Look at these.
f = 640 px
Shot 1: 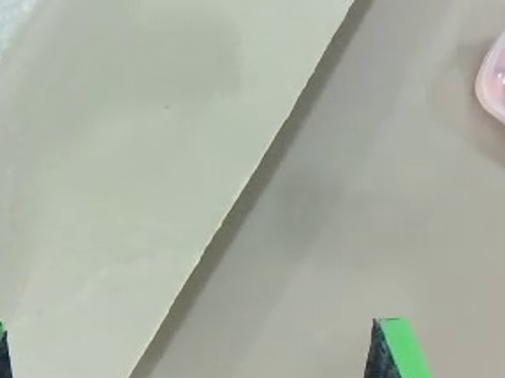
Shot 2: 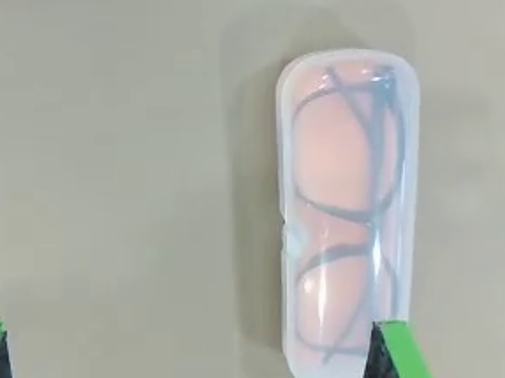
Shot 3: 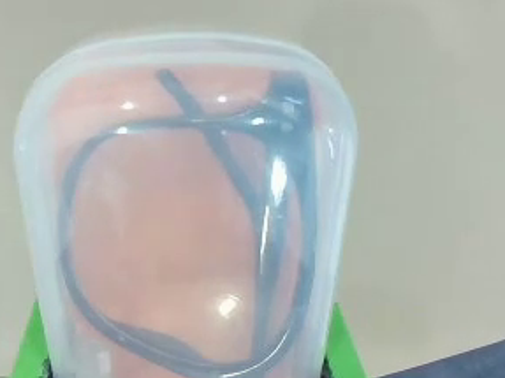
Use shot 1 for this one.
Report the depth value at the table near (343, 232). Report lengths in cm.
34.7 centimeters
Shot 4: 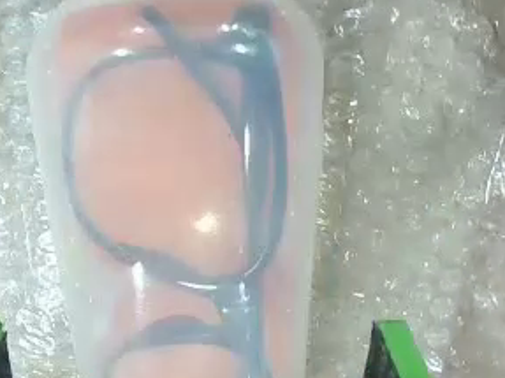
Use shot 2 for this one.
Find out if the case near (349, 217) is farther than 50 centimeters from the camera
No
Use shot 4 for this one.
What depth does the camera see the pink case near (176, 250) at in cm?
15.6 centimeters
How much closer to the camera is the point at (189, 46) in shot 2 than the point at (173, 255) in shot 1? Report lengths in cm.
4.5 centimeters
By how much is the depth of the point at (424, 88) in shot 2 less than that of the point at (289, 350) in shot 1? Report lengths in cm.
5.3 centimeters
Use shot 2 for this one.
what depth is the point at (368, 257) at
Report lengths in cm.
30.7 centimeters
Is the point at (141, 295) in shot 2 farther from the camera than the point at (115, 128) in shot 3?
Yes
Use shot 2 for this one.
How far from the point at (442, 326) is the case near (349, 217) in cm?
9.7 centimeters
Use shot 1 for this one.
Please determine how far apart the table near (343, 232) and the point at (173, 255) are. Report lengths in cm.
10.1 centimeters
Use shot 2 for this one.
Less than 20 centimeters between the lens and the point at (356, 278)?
No
